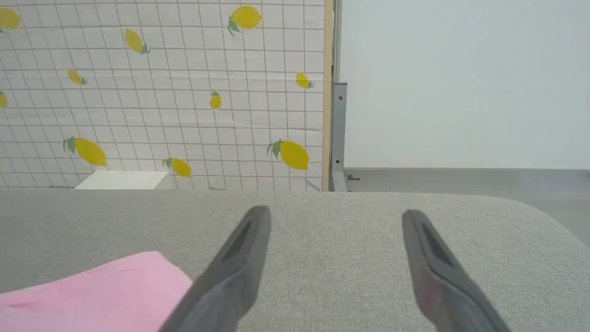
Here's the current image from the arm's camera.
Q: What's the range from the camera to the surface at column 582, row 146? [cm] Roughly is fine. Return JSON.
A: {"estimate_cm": 110}
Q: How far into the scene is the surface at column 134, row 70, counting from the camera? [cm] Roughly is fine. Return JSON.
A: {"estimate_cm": 90}
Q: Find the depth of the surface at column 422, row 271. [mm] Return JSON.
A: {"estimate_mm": 79}
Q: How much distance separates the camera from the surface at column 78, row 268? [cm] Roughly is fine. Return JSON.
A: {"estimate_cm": 33}
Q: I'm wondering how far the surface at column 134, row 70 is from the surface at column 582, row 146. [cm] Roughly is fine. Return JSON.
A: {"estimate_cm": 146}
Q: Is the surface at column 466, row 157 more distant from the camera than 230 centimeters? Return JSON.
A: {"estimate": false}
